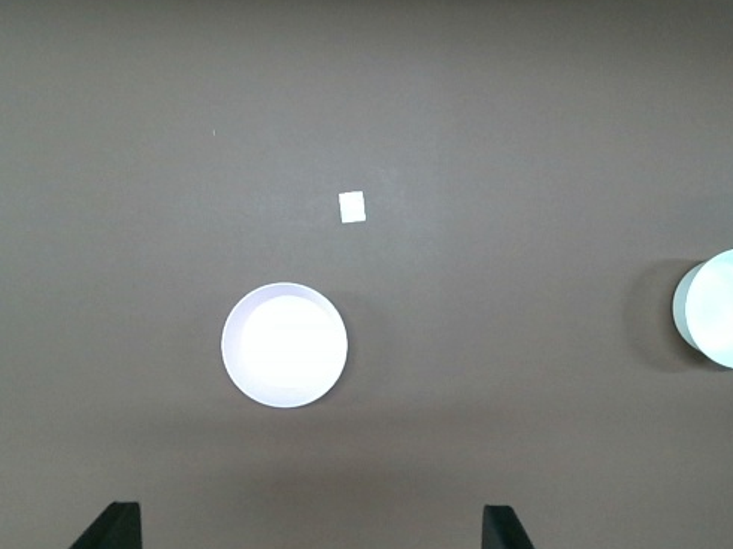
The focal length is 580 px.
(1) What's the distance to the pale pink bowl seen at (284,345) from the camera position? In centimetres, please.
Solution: 58.7
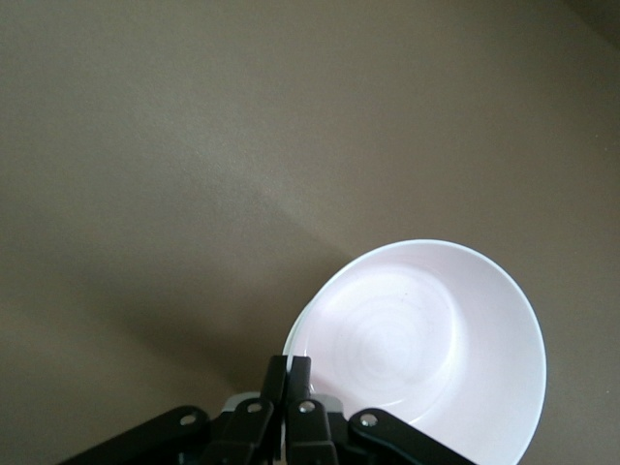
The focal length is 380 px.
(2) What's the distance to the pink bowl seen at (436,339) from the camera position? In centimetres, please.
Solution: 20.3
